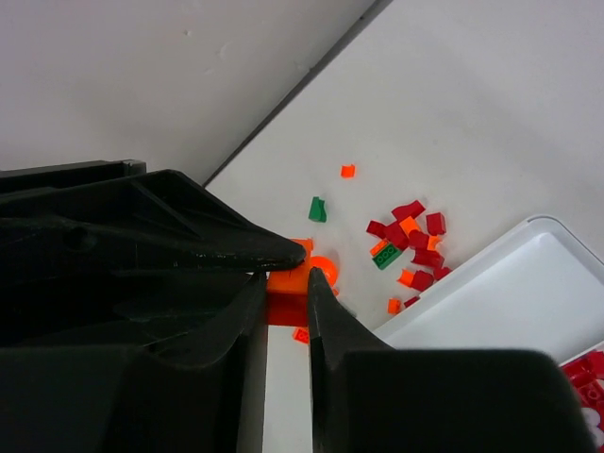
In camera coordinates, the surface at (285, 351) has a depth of 48.0 centimeters.
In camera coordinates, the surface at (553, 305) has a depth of 32.1 centimeters.
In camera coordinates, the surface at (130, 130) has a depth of 63.8 centimeters.
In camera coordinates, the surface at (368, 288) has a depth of 43.8 centimeters.
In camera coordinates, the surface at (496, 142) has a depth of 39.8 centimeters.
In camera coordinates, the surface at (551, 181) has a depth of 35.5 centimeters.
